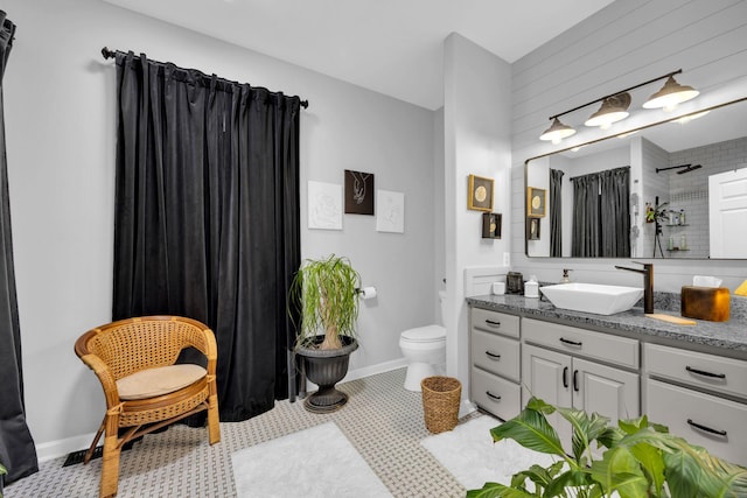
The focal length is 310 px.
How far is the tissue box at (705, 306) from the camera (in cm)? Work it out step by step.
Edges: (680, 304), (730, 304)
Actual size ≈ 24.4 cm
Size in the image = 730 − 680 = 50 px
Depth = focal length × actual size ÷ size in the image = 310 × 24.4 ÷ 50 = 151.3 cm
